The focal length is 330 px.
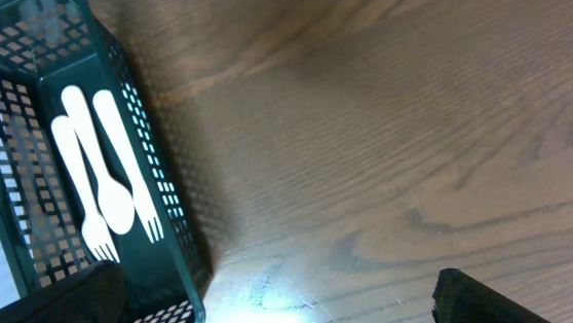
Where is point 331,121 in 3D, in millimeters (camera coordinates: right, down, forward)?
(43, -38, 327)

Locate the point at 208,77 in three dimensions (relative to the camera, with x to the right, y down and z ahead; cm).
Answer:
(-7.8, -8.4, 33.5)

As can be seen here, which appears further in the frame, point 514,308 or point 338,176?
point 338,176

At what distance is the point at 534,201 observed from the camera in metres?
0.313

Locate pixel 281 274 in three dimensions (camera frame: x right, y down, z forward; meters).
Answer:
(-0.005, 0.108, 0.319)

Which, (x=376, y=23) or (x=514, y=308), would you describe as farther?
(x=376, y=23)

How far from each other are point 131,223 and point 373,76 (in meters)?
0.275

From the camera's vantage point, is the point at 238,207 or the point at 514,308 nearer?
the point at 514,308

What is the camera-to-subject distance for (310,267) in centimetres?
31.8

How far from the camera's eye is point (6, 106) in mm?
294

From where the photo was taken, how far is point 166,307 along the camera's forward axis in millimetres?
308

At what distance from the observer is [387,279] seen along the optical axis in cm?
31.4

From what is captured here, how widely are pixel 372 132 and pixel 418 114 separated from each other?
0.047 meters

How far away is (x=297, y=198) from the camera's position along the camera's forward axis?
1.061 feet

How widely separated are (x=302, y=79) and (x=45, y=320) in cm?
29.6

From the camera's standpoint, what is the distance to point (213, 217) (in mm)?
326

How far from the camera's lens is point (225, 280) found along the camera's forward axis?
12.63 inches

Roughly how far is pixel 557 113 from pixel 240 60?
30.5cm

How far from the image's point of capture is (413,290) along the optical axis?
312 millimetres

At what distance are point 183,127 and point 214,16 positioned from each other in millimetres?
117

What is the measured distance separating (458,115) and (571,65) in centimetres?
11.4
